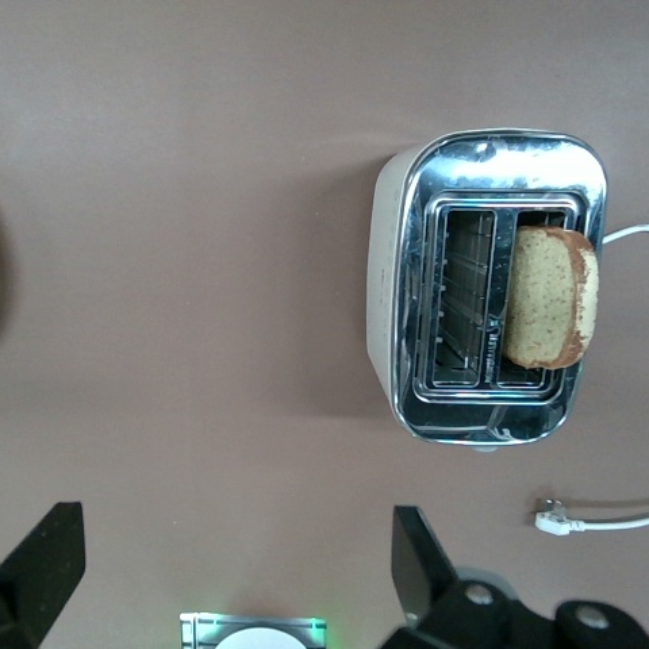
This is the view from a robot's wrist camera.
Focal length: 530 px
- After a vertical flip of this frame, where would the toaster appear: right or left?
= right
- Suppose the right side of the image were blacked out. Would the toaster be hidden?
= yes
